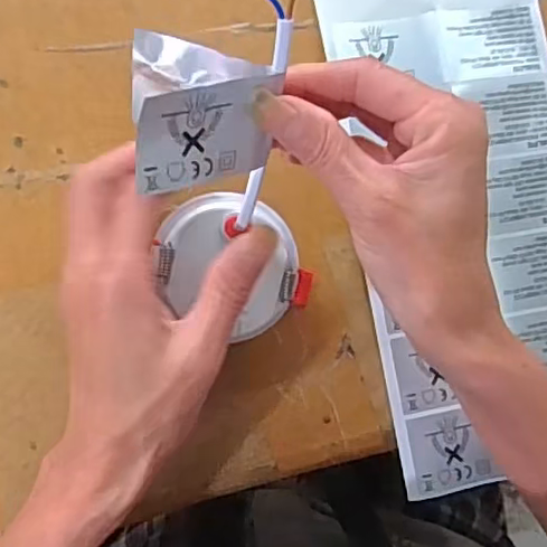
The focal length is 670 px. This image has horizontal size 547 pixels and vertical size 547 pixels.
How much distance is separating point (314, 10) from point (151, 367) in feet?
0.71

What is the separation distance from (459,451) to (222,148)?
0.21 m

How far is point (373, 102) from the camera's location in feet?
0.83

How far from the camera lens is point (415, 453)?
0.34 m

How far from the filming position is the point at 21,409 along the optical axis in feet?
1.05

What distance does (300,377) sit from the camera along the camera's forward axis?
0.34 meters

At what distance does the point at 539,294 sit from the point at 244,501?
222 millimetres

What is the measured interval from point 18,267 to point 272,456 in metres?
0.16

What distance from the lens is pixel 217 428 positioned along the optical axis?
0.33 metres

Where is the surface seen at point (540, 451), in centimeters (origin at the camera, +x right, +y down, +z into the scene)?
(11.1, 7.5, 27.9)

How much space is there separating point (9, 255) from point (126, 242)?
9.6 centimetres

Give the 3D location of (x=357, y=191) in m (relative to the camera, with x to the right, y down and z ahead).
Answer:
(0.030, -0.029, 0.248)

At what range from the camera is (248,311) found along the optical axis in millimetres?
313

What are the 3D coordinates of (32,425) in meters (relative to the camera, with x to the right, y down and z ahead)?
(-0.116, 0.074, 0.320)

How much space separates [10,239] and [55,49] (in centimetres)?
9.8

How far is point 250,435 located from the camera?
33.2cm

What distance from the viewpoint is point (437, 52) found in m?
0.36

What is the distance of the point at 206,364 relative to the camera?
0.853 feet
